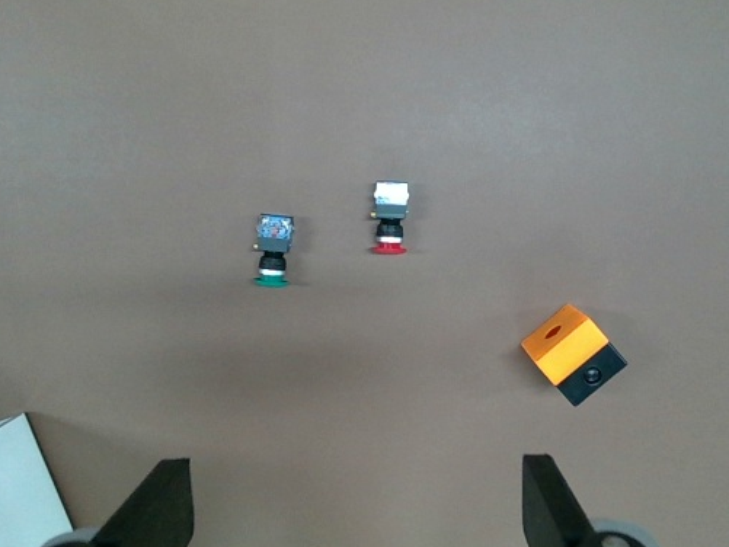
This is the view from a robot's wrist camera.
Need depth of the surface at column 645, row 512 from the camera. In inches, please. 26.0 inches.
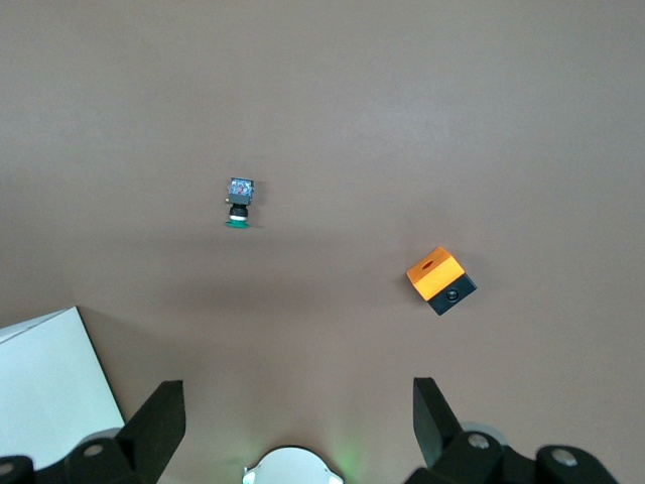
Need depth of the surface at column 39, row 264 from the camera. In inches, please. 27.1 inches.
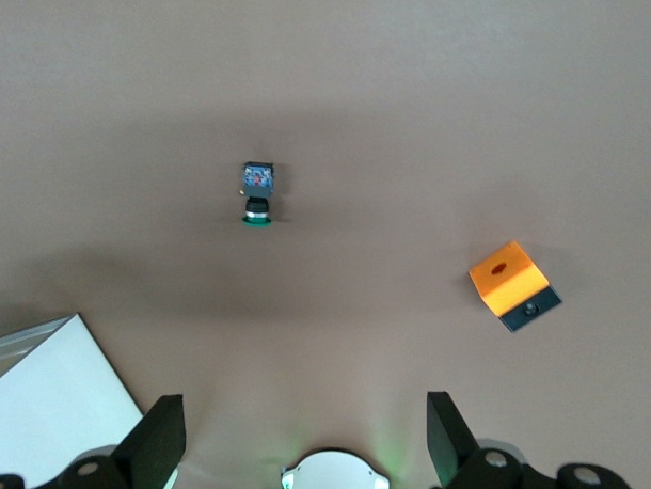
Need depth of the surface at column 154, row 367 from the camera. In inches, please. 26.5 inches.
